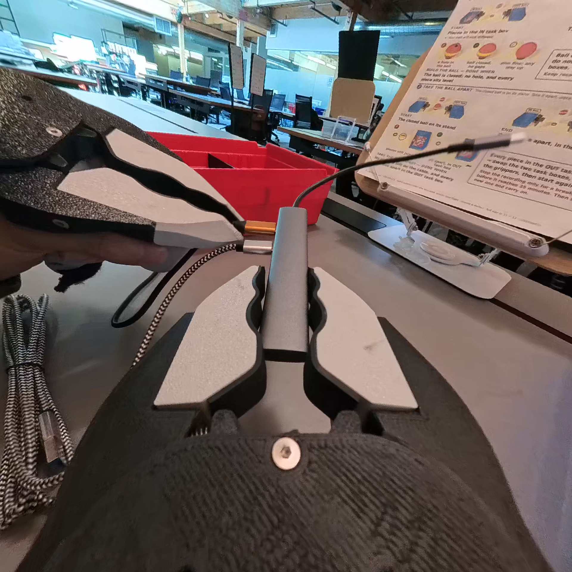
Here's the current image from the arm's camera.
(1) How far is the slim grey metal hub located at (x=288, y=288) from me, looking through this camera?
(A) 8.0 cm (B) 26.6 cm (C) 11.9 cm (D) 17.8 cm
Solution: C
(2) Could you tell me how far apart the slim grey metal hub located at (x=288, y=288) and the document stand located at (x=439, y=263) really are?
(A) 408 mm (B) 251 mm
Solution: A
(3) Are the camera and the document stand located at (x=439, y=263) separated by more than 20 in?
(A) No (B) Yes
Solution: A
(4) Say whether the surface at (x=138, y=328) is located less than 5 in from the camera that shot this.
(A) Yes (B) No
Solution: B
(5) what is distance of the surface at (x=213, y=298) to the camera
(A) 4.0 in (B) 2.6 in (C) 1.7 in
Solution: A
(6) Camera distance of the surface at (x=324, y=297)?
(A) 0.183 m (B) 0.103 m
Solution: B
